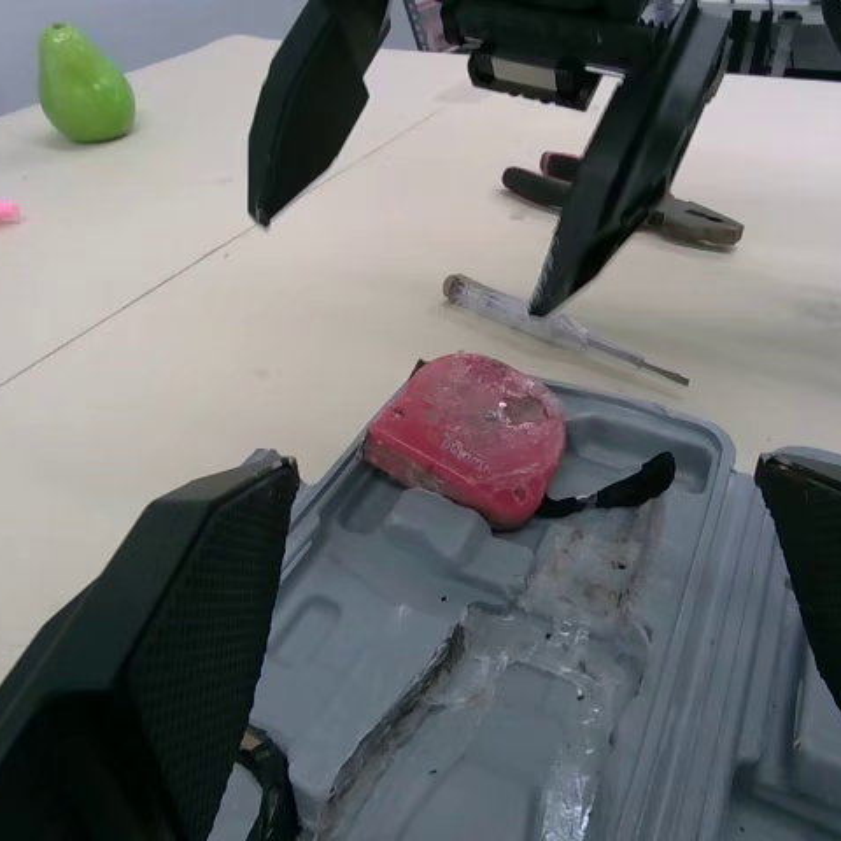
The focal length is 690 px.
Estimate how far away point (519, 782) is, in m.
0.15
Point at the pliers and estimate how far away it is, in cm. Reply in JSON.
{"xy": [710, 225], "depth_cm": 36.3}
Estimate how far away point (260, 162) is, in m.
0.17
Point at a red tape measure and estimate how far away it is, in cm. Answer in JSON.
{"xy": [465, 433], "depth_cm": 23.3}
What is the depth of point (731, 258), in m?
0.35
